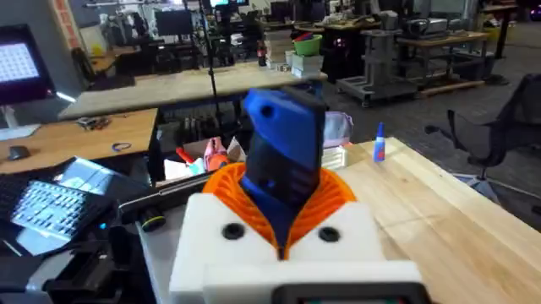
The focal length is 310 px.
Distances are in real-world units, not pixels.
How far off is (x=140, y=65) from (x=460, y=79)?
13.635 ft

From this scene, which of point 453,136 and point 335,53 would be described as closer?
point 453,136

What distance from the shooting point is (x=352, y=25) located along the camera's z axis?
4024 mm

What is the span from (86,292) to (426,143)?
2.89m

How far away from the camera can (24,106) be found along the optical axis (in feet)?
5.72

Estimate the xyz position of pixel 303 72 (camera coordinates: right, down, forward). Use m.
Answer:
(0.211, -0.557, 2.275)

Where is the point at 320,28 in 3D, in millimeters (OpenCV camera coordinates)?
(634, -1633, 4218)

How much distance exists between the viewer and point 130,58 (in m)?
3.49

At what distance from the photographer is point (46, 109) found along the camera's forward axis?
73.38 inches

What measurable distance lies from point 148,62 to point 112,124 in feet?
7.14

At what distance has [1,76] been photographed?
140.5cm

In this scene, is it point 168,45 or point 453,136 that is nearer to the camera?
point 453,136

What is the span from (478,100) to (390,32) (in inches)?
51.89

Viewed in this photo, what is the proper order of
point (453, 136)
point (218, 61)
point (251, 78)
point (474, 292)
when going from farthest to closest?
point (218, 61)
point (251, 78)
point (453, 136)
point (474, 292)

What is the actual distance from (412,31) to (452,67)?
0.88 m

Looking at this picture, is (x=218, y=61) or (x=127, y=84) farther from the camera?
(x=218, y=61)

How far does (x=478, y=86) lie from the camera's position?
4.13 m

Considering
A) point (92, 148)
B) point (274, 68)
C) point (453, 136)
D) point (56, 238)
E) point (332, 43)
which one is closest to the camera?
point (56, 238)

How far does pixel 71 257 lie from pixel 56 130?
1.53m

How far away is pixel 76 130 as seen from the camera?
5.094 feet

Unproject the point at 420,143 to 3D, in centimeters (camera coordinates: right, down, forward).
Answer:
(131.2, -4.1, 277.5)

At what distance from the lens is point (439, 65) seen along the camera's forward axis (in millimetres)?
4577

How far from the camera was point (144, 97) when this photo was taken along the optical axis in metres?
2.02
